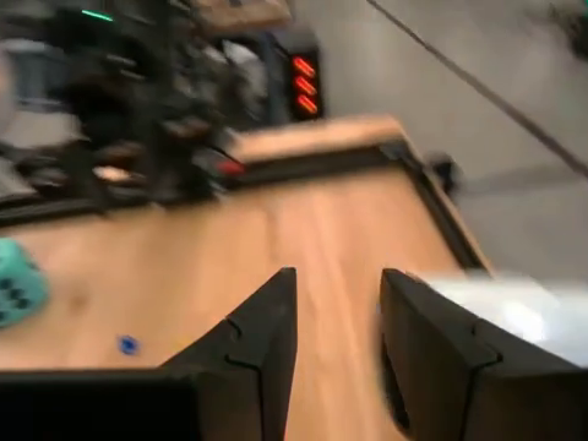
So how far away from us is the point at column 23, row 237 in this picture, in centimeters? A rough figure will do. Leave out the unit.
66
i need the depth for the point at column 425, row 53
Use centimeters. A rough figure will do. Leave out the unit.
327
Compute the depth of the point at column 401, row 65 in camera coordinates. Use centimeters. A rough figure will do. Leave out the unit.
312
